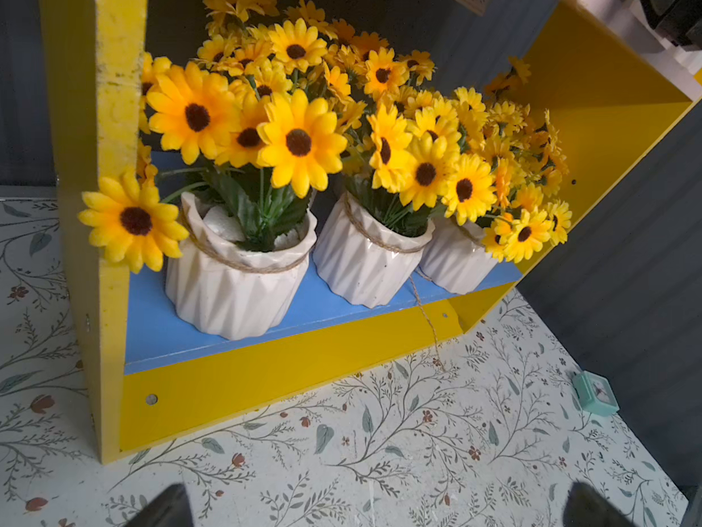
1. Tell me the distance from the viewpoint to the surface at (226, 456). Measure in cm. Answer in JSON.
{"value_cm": 35.5}
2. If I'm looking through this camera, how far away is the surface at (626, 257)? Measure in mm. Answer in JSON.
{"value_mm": 691}
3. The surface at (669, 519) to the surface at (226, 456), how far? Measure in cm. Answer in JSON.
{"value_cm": 66.8}
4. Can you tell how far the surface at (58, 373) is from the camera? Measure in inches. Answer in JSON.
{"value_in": 13.6}
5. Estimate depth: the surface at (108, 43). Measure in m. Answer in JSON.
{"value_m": 0.119}
